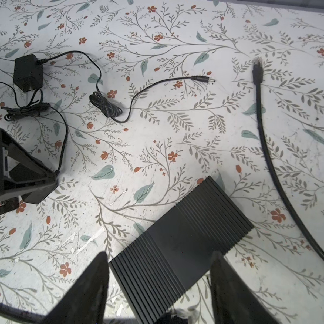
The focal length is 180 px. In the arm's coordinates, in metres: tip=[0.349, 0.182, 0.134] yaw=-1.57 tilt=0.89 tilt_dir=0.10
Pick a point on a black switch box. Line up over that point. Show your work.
Black switch box: pixel (190, 224)
Where the gripper would land: (169, 253)
Offset right in the picture ≈ 0.022 m
Offset up in the picture ≈ 0.025 m
Picture right, in the arm's axes = (cos(yaw), sin(yaw)) = (cos(-1.57), sin(-1.57)) = (0.001, -1.000)
Picture up, in the arm's axes = (-sin(yaw), cos(yaw)) = (1.000, 0.001)
Move = offset right × picture right + offset up × picture up = 0.022 × (0.001, -1.000) + 0.025 × (1.000, 0.001) = (0.025, -0.022) m
Goal = tip + move = (0.349, 0.182) + (0.025, -0.022) = (0.374, 0.160) m
Length of the move = √(0.025² + (-0.022)²) = 0.033 m
Lined up to begin with (within 0.02 m)? 0.033 ≥ 0.02, so no
